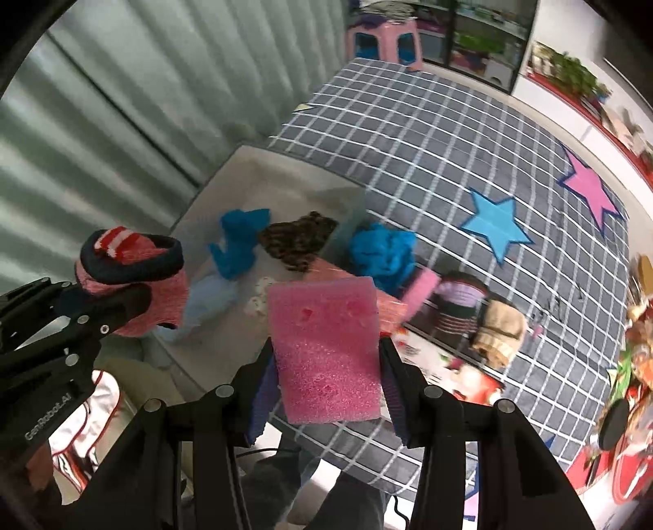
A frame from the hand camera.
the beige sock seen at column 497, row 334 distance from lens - 24.8 centimetres
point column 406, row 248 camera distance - 30.5 centimetres
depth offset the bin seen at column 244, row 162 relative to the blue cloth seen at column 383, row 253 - 5.8 centimetres
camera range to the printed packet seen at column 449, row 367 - 22.5 centimetres
